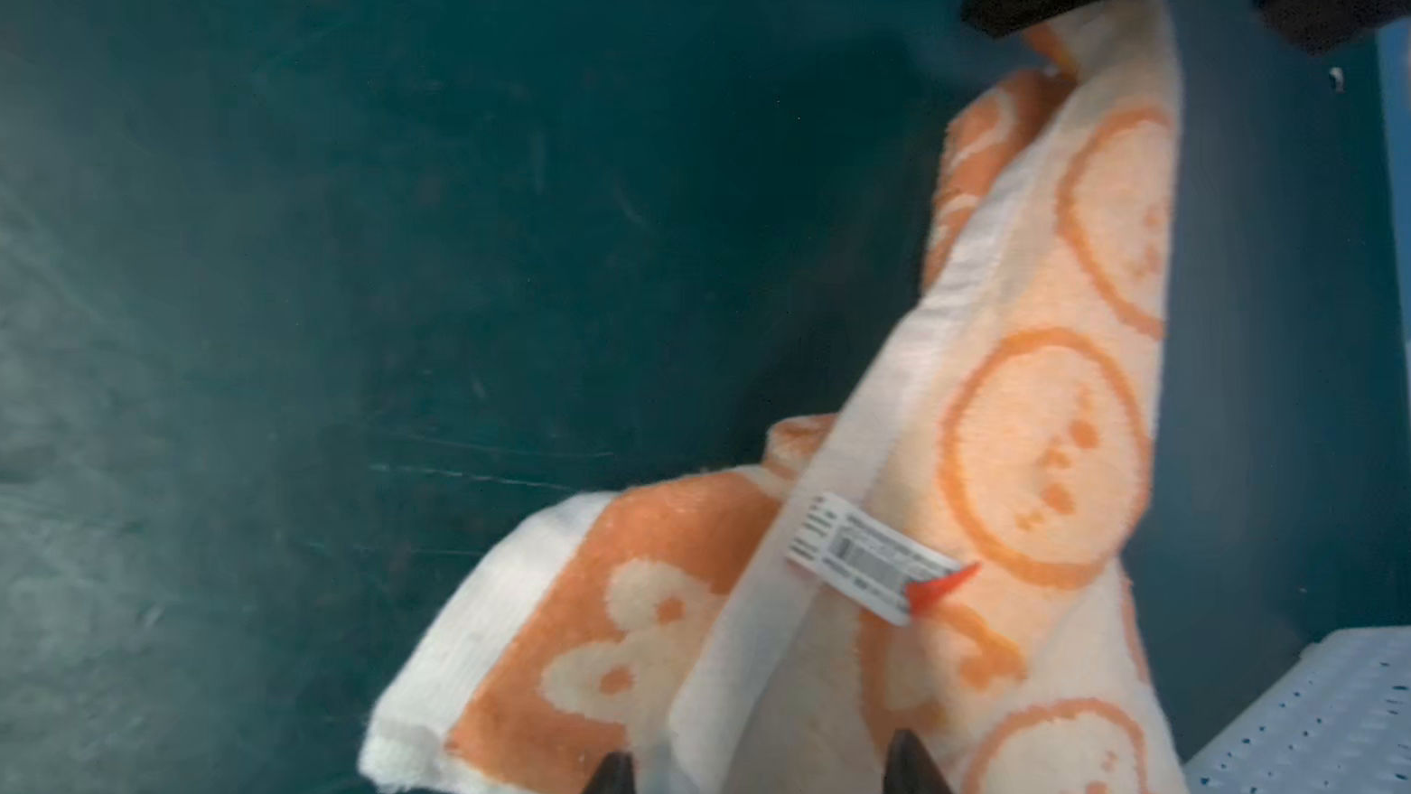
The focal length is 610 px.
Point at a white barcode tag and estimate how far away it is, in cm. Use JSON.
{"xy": [852, 550], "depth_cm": 11.7}
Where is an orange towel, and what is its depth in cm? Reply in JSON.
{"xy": [648, 625], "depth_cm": 11.8}
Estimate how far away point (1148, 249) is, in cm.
12.8
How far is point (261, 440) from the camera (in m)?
0.114
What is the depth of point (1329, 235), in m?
0.316
